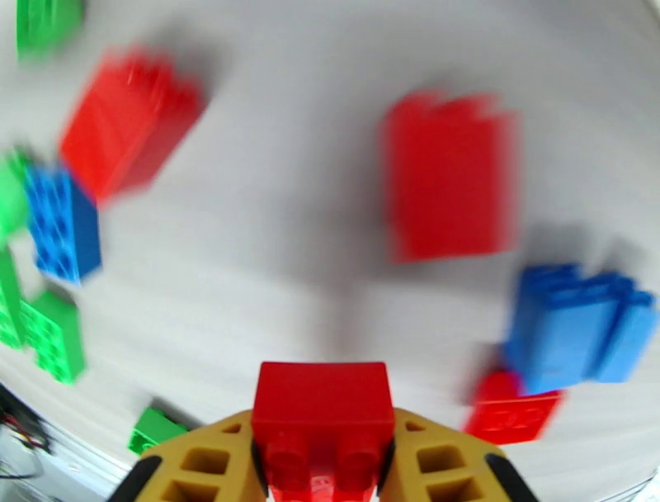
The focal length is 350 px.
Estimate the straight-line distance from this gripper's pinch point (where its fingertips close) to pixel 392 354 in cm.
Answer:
5.4

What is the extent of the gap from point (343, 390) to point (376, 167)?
0.072 m

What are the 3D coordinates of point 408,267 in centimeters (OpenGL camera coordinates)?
(3.0, -0.4, -12.3)

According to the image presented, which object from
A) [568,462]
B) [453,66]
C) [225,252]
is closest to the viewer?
[453,66]

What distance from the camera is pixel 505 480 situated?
0.050m

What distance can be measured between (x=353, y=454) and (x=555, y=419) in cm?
16.6

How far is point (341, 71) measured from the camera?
101 millimetres

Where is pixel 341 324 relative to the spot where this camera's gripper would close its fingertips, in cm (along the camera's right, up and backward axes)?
(0.4, 2.2, -4.4)

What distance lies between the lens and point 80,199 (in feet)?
0.364

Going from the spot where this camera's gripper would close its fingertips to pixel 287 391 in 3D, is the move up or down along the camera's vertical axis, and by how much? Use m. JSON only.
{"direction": "up", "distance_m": 0.020}

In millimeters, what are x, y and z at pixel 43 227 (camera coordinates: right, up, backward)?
(-120, 12, -108)

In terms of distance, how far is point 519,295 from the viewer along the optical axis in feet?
0.385

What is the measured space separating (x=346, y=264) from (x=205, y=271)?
54 mm

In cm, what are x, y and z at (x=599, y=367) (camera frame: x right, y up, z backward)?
(10.9, -4.5, -9.8)

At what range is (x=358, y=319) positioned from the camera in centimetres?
13.2

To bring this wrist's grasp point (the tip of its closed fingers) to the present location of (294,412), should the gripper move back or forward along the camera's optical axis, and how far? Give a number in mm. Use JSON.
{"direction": "back", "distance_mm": 24}

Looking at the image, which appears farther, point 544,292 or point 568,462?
point 568,462

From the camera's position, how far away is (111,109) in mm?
80

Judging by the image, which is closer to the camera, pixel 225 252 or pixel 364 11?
pixel 364 11

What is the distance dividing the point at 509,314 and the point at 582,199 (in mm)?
57

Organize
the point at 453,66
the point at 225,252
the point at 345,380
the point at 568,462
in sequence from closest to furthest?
the point at 345,380 < the point at 453,66 < the point at 225,252 < the point at 568,462

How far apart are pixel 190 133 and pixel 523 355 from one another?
145mm

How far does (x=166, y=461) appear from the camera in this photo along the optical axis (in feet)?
0.195

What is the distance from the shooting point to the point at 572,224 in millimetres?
110

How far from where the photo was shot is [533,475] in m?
0.171

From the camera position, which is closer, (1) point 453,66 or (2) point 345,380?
(2) point 345,380

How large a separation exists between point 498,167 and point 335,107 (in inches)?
2.18
